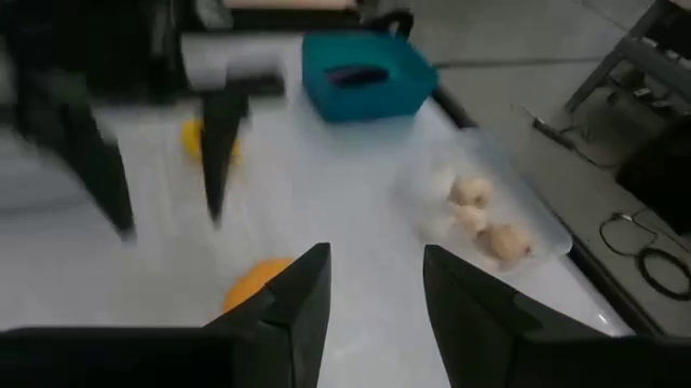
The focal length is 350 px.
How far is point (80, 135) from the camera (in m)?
0.209
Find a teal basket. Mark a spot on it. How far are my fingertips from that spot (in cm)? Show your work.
Where the fingertips would meet: at (380, 255), depth: about 10.9 cm
Teal basket: at (392, 97), depth: about 50.0 cm
Forward = object depth - fingertip depth = 50.0 - 10.9 = 39.1 cm
Right of the fingertips: about 5.5 cm
Down from the fingertips: about -16.0 cm
Total distance = sqrt(forward^2 + right^2 + down^2) = sqrt(39.1^2 + 5.5^2 + (-16.0)^2) = 42.6 cm
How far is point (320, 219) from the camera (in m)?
0.398
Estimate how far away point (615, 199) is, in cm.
203.7
